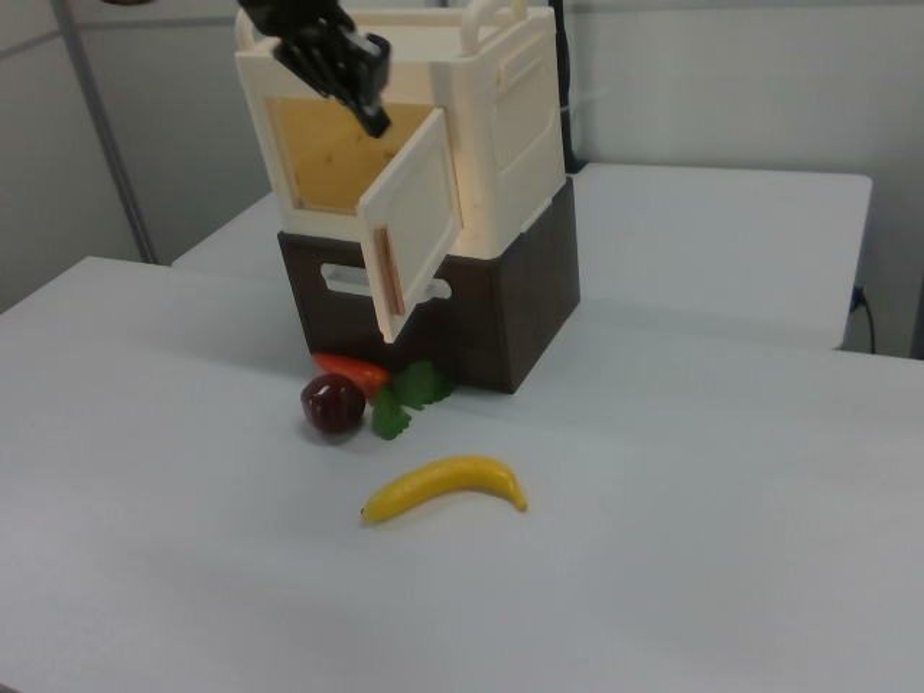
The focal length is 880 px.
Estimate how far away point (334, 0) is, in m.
0.66
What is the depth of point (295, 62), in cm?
74.0
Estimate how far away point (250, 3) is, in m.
0.65
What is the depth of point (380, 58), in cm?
67.7
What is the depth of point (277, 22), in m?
0.65
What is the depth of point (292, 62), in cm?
74.0
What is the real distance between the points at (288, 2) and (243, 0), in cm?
3.6
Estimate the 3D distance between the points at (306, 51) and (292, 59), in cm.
3.7
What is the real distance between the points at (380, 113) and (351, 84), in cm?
4.2
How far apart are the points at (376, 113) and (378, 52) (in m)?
0.08
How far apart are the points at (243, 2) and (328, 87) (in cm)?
10.8
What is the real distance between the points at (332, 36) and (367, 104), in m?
0.08
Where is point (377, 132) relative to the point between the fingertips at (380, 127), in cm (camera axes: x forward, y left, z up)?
-1.1, 0.2, -0.6
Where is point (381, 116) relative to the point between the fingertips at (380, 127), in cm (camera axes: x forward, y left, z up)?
-2.1, -0.3, 0.5
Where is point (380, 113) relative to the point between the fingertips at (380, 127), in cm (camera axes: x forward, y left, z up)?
-2.3, -0.2, 0.7
